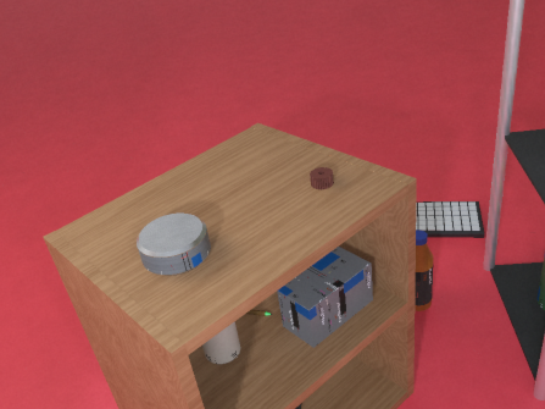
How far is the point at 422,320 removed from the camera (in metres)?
1.136

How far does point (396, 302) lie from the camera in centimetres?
87.2

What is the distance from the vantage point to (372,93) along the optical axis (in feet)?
6.725

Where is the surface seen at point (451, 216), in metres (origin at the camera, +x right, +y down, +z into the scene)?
(0.418, 0.029, 1.378)

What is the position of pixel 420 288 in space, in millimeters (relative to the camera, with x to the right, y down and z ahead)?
(283, 162, 1125)

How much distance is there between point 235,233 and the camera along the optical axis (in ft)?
2.346

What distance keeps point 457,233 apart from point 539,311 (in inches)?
10.53

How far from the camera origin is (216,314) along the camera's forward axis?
1.966ft

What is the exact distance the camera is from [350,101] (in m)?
2.016

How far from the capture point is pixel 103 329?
75.2cm

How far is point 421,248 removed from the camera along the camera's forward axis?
108.7cm

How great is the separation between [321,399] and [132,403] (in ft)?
1.076

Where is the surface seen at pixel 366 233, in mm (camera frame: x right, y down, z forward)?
(139, 44, 868)

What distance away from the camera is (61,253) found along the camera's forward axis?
72.8cm
